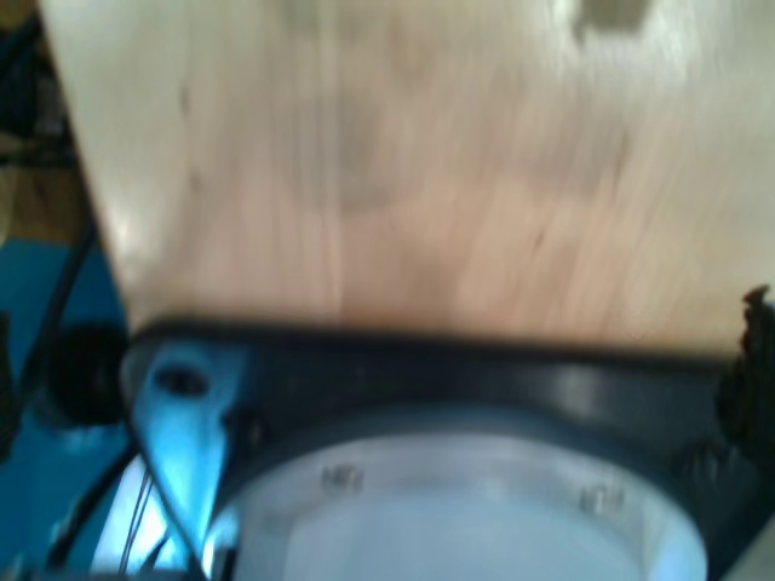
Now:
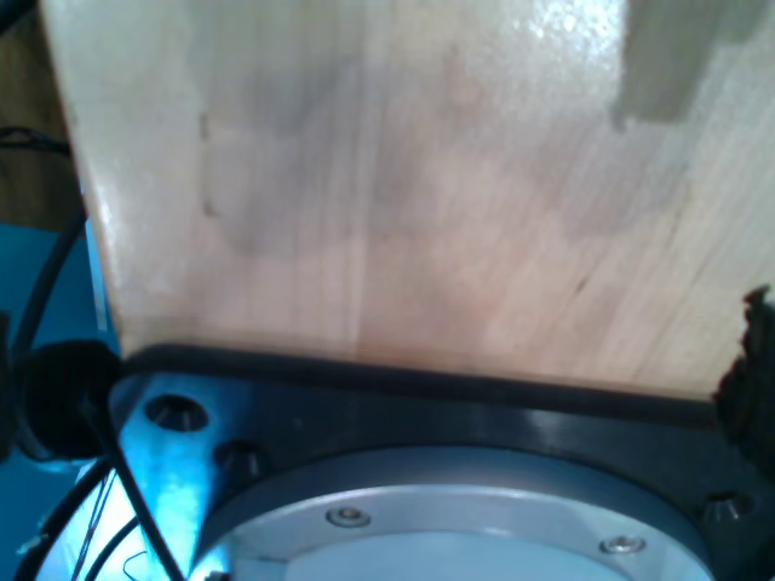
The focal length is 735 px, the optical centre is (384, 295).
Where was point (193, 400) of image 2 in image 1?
[196, 366]
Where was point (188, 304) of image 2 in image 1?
[184, 274]
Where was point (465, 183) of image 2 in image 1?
[421, 143]
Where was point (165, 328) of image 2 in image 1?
[165, 299]
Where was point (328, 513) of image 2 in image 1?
[322, 470]
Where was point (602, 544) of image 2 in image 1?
[583, 493]
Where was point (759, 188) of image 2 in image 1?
[691, 133]
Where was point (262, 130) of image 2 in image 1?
[235, 102]
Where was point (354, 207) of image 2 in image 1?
[324, 172]
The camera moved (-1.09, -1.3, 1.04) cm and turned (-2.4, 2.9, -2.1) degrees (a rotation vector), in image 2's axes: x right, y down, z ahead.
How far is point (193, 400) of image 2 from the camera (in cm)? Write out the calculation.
In image 1: (196, 366)
Lens distortion: small
Corrected for the turn = (196, 366) rotated by (2.4, -2.9, 2.1) degrees = (154, 328)
Shift in y = 328 - 400 = -72 px
Pixels from centre = 328 - 295 = 33 px
Depth = (focal length · move down - pixels from centre · move ahead) / shift = (735 · (-1.3) - 33 · 1.04) / (-72) = (-955.5 - 34.32) / (-72) = -989.82 / (-72) = 13.7 cm
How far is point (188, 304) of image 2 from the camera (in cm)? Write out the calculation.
In image 1: (184, 274)
Lens distortion: small
Corrected for the turn = (184, 274) rotated by (2.4, -2.9, 2.1) degrees = (144, 234)
Shift in y = 234 - 304 = -70 px
Pixels from centre = 234 - 295 = -61 px
Depth = (focal length · move down - pixels from centre · move ahead) / shift = (735 · (-1.3) - (-61) · 1.04) / (-70) = (-955.5 - (-63.44)) / (-70) = -892.06 / (-70) = 12.7 cm
